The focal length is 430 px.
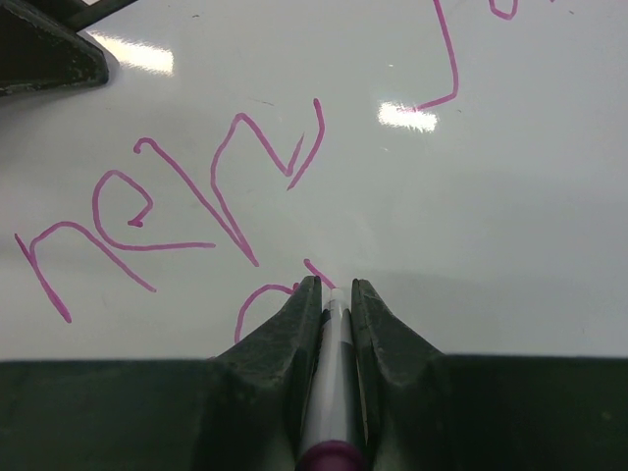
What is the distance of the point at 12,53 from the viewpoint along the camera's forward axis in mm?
147

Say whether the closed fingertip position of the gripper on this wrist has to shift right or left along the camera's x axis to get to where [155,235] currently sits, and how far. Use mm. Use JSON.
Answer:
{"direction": "left", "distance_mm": 73}

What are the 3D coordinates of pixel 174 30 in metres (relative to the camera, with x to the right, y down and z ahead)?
(-0.053, -0.078, 0.164)

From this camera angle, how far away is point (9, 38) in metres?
0.144

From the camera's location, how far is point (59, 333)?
187 millimetres

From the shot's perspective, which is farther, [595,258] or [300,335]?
[595,258]

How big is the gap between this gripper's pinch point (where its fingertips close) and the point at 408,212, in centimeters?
5.3

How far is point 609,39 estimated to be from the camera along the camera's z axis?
6.61 inches

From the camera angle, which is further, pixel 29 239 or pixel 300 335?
pixel 29 239

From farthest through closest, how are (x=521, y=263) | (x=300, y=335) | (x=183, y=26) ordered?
(x=521, y=263) → (x=183, y=26) → (x=300, y=335)

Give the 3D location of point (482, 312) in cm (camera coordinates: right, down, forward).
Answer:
(7.7, 3.5, 18.9)

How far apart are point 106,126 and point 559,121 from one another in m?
0.185

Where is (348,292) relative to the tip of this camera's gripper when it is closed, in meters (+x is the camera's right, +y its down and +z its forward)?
(0.008, 0.007, 0.037)

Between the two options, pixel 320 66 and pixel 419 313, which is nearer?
pixel 320 66

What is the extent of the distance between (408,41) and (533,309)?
0.426 ft

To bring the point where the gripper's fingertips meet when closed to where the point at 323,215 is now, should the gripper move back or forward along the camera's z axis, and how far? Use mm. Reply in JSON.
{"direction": "forward", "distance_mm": 30}

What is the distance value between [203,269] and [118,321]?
43 millimetres

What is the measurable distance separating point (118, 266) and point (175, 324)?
3.4 centimetres

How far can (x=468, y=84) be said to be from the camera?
170 mm

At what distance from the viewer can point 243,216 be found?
17.9cm

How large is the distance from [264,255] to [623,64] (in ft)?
0.567

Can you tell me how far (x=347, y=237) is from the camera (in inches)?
7.14

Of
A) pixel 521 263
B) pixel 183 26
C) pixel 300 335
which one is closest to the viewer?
pixel 300 335

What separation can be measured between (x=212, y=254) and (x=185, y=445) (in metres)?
0.154

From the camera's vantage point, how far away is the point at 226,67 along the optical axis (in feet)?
0.549

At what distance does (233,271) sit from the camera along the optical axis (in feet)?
0.603

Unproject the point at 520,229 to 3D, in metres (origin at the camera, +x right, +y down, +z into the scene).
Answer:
(0.091, -0.003, 0.182)
